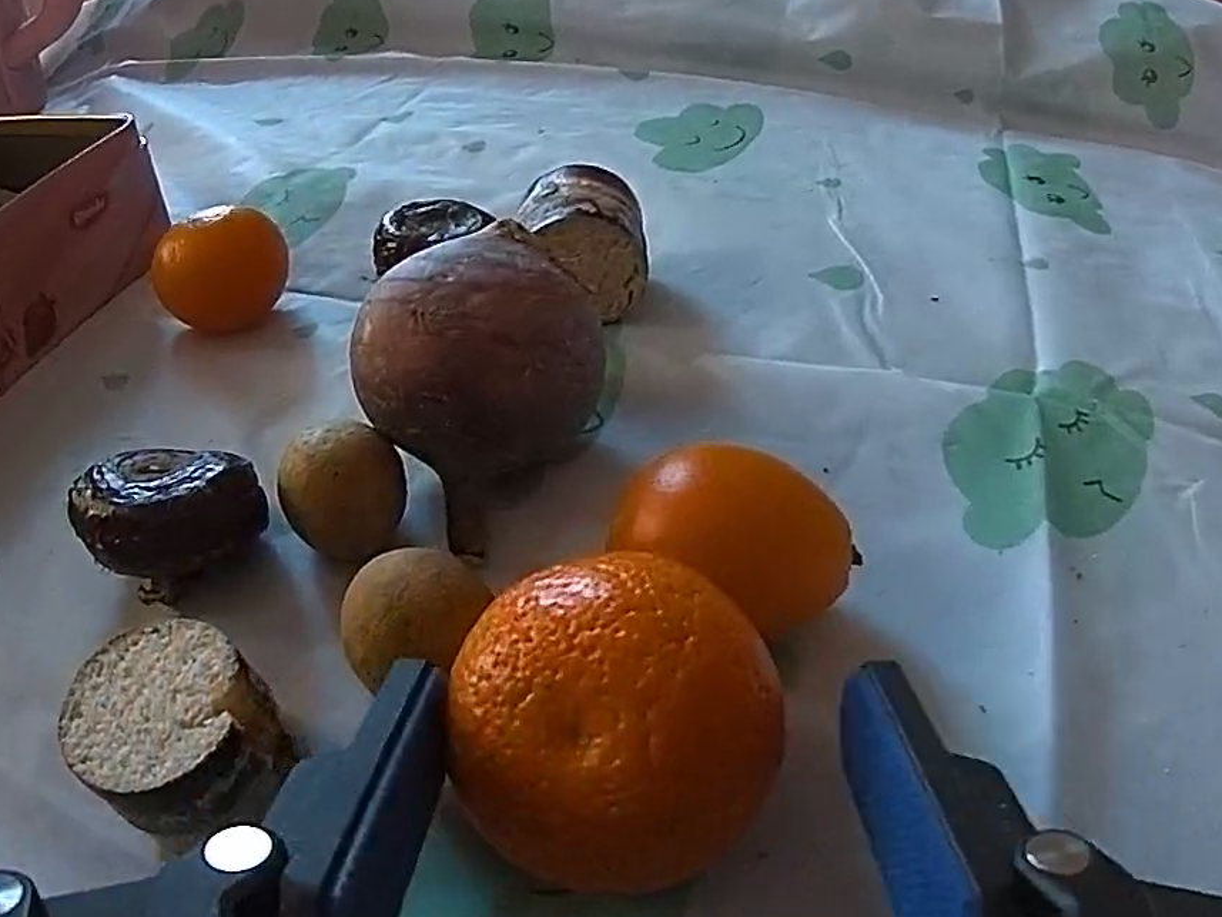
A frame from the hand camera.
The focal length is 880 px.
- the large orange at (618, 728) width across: 4.3 cm
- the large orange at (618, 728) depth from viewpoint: 10.0 cm
